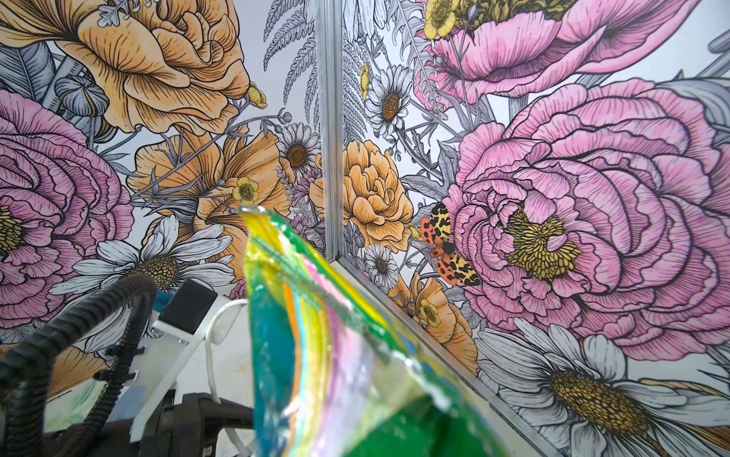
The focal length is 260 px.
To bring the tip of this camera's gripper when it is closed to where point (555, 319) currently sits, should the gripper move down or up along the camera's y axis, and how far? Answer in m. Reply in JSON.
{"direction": "down", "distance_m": 0.055}

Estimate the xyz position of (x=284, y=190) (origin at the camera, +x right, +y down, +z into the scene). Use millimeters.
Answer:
(-184, -119, 637)

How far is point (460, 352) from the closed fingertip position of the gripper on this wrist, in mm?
536

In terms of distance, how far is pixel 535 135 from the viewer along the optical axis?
0.326 meters

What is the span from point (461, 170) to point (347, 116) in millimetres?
312

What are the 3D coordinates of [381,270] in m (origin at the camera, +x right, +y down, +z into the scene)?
(0.065, 0.073, 0.694)

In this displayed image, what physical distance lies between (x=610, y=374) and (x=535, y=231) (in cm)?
19.9

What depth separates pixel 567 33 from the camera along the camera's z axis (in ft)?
0.907

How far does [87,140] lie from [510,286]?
0.693 meters

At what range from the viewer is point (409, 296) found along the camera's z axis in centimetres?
63.2

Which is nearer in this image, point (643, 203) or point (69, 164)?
point (643, 203)

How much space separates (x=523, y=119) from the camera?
1.084ft

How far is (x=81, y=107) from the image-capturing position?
1.216ft

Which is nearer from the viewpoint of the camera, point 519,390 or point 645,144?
point 645,144

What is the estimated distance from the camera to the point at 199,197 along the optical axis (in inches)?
20.53

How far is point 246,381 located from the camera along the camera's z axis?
0.498 m

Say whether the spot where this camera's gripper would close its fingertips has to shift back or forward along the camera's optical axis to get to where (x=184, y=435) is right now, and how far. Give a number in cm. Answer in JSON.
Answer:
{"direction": "back", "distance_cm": 2.4}

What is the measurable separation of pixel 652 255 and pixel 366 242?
20.63 inches

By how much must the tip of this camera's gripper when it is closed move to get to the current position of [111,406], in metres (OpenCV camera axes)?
(-0.153, 0.044, 0.064)

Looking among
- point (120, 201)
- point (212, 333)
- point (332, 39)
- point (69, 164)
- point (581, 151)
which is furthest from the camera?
point (332, 39)

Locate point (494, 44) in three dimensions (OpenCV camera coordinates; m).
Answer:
(0.177, -0.240, 0.331)

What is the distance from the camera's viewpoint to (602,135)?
10.95 inches

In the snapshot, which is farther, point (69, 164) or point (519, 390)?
point (519, 390)

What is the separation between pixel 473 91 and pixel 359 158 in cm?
29.5

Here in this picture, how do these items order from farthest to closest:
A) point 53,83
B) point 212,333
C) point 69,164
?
1. point 69,164
2. point 53,83
3. point 212,333

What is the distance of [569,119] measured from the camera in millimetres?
295

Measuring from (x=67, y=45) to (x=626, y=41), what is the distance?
2.143ft
